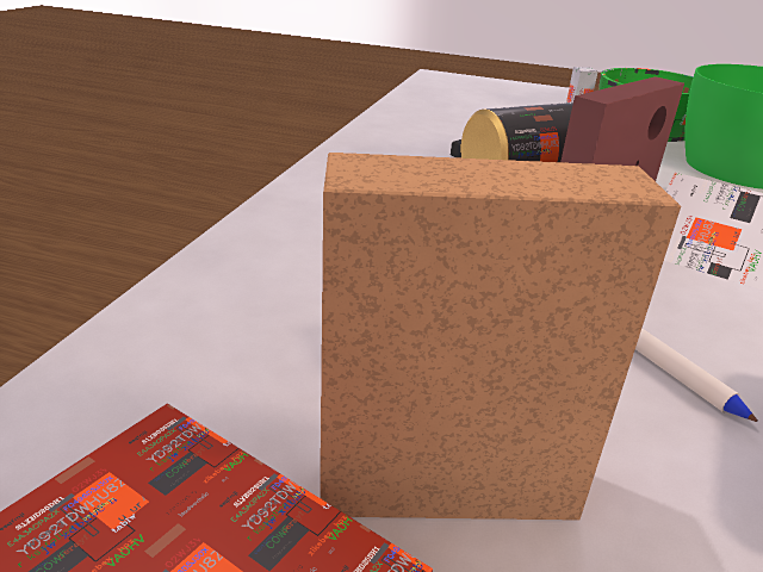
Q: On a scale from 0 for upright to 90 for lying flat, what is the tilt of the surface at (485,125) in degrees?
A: 1
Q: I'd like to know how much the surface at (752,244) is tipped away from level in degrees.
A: 24
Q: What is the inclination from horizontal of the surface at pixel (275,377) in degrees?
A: 0
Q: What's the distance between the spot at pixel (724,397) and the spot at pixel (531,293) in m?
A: 0.188
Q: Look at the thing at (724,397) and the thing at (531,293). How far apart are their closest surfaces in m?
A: 0.103
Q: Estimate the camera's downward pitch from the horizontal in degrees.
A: 31
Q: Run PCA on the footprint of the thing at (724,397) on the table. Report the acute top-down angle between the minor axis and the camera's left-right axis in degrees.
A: 30
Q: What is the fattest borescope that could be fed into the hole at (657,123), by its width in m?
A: 0.029
